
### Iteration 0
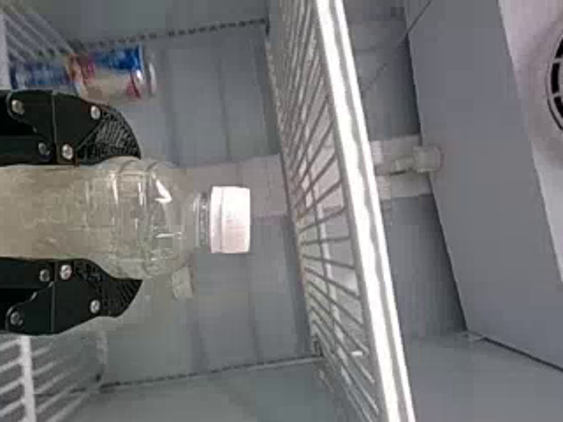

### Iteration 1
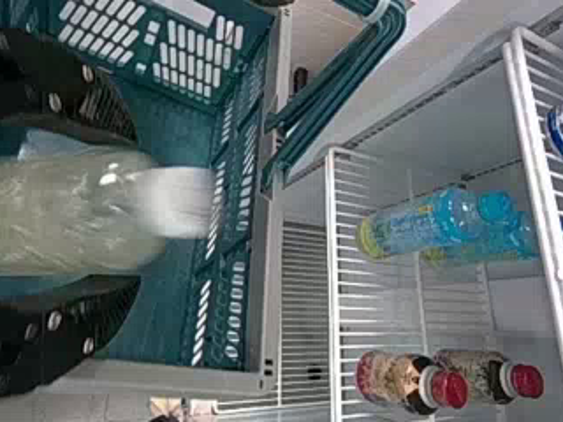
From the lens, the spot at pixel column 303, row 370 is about 98.8 cm away.
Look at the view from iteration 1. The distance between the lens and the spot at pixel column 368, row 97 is 48.1 cm.
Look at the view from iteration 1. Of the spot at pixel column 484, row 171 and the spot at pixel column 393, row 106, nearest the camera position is the spot at pixel column 393, row 106.
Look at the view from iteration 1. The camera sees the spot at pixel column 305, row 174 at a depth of 72.8 cm.
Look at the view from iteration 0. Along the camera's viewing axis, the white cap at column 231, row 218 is 15.8 cm out.
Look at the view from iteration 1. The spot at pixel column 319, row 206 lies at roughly 91.8 cm from the camera.
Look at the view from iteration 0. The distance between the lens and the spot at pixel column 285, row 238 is 54.1 cm.
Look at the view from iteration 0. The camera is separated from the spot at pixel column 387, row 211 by 54.4 cm.
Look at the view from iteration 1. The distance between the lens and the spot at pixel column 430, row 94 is 46.9 cm.
